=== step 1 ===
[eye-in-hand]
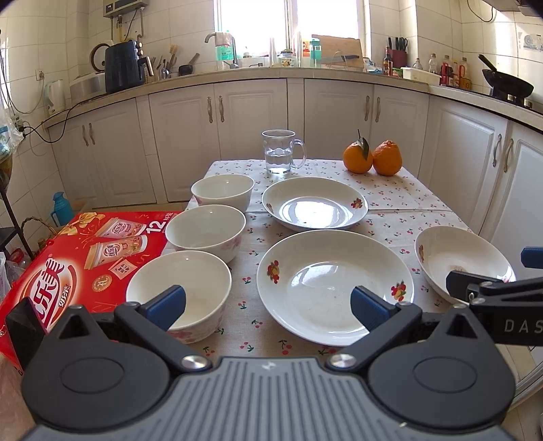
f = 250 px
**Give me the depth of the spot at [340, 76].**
105 cm

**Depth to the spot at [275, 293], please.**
27 cm

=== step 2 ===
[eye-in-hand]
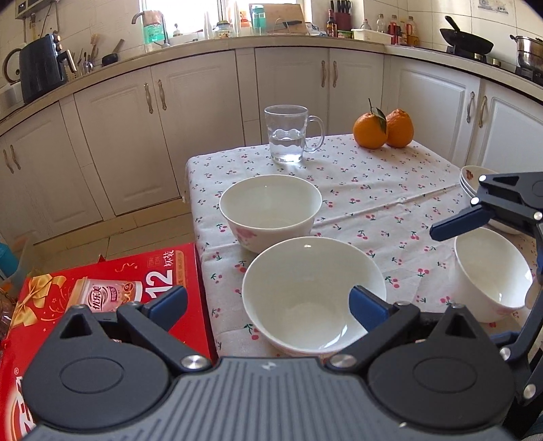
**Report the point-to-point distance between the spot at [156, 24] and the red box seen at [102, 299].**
140 cm

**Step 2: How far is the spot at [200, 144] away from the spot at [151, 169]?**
26 cm

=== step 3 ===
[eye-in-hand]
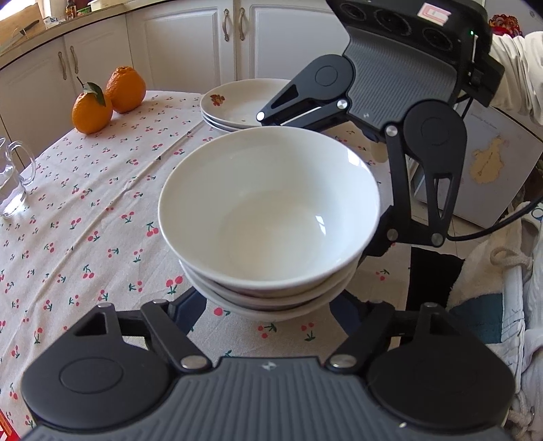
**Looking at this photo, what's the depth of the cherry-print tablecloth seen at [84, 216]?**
22 cm

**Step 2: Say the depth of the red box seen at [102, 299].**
26 cm

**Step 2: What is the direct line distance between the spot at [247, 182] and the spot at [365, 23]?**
155 cm

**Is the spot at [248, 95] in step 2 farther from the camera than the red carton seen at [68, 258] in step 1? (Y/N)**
Y

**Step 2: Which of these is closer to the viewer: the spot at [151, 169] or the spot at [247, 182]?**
The spot at [247, 182]

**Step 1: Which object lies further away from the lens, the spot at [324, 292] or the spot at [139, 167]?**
The spot at [139, 167]

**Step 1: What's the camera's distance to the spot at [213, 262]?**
27 cm

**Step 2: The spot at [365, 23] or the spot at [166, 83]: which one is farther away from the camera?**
The spot at [365, 23]

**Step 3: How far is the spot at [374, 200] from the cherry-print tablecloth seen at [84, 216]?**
27 cm

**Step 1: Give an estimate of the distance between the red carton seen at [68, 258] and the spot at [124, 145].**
112 cm

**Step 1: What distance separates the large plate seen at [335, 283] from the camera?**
30 cm

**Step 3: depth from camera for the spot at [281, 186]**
16 cm

